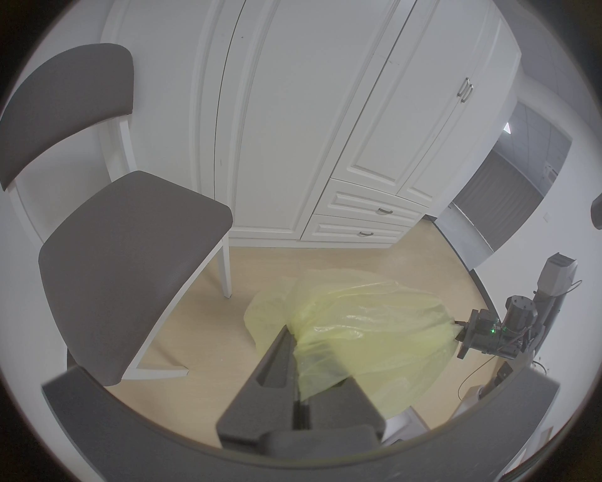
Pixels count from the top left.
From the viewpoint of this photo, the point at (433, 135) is 48 cm away.
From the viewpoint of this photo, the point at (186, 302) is 53 cm away.
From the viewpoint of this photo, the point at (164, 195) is 28 cm away.
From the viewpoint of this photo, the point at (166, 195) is 28 cm away.
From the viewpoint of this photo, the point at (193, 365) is 40 cm away.
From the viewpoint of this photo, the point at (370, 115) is 41 cm away.
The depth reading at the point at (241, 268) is 71 cm.
